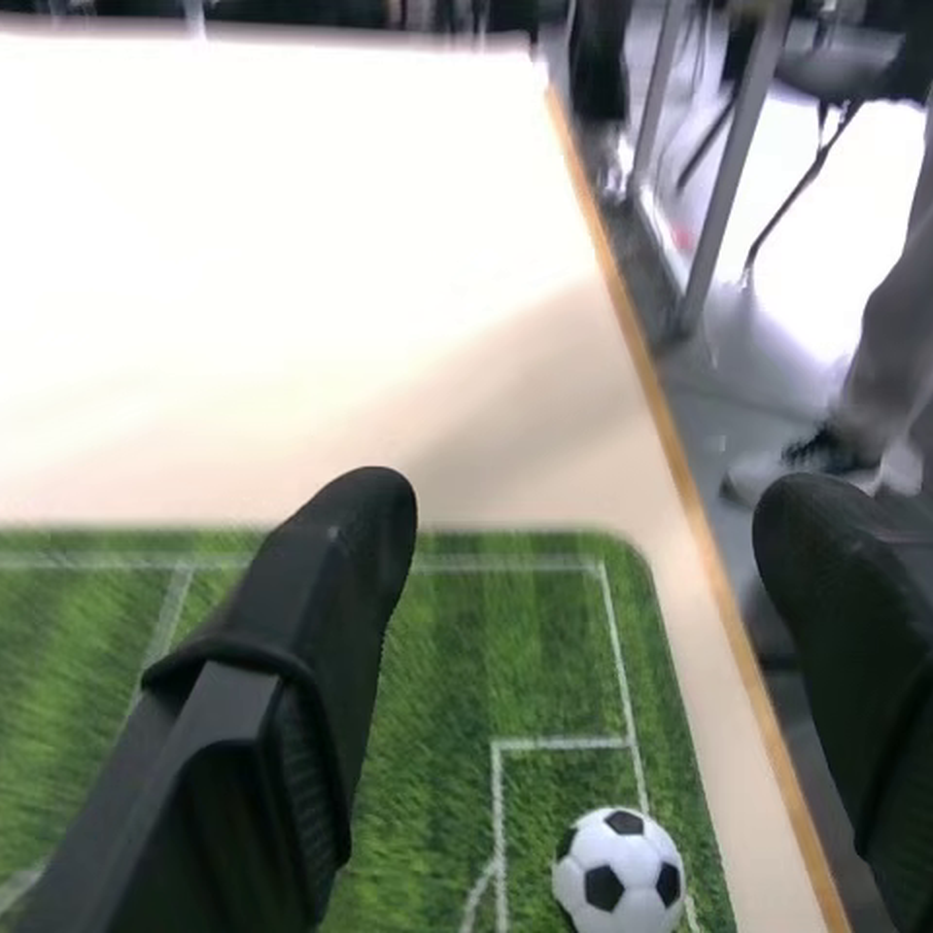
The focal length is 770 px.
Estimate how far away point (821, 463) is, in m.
1.193
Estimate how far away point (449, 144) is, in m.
0.407
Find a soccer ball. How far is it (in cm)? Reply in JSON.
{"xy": [617, 875], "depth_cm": 13.6}
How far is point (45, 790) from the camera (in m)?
0.151
